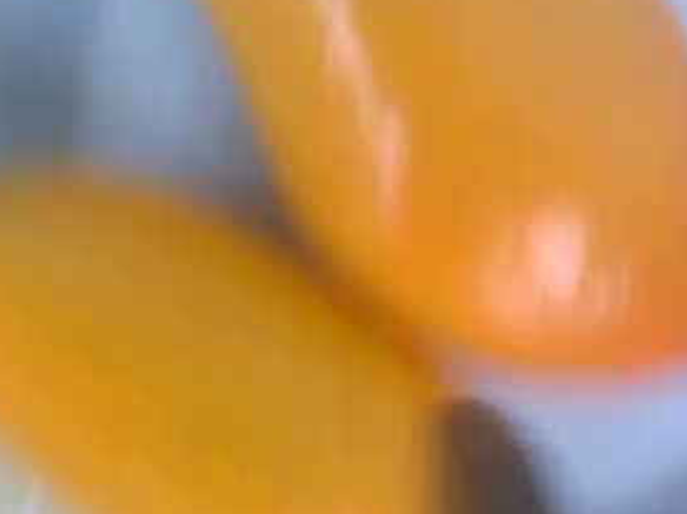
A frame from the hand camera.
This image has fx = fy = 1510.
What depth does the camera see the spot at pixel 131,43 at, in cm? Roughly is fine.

The depth is 28 centimetres.

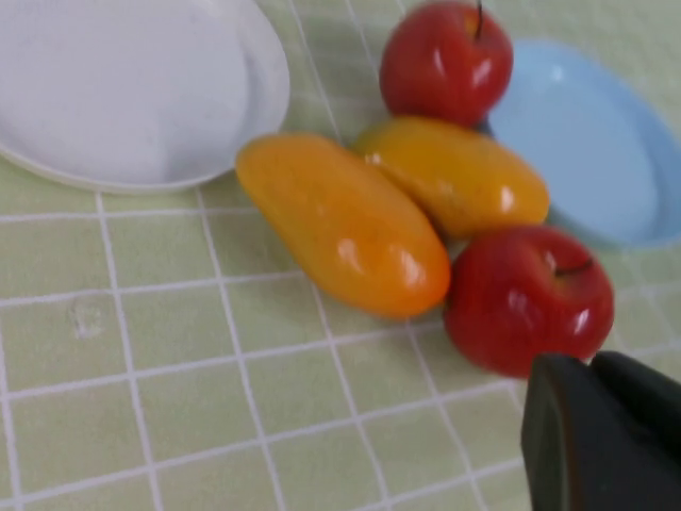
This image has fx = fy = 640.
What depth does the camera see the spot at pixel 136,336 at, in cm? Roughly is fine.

The depth is 28 centimetres.

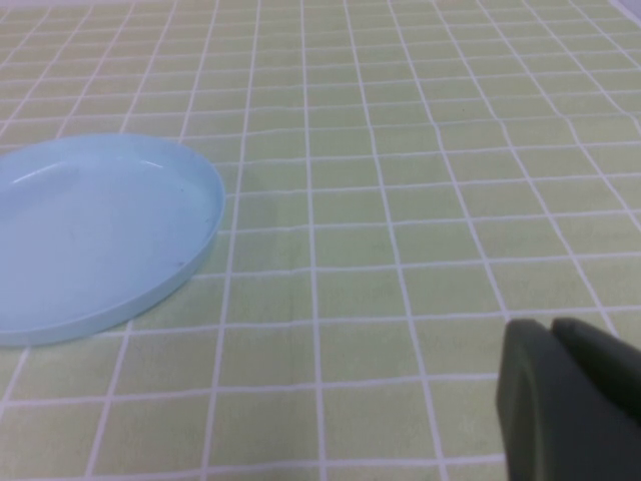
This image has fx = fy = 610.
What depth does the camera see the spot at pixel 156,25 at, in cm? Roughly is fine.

The depth is 69 centimetres.

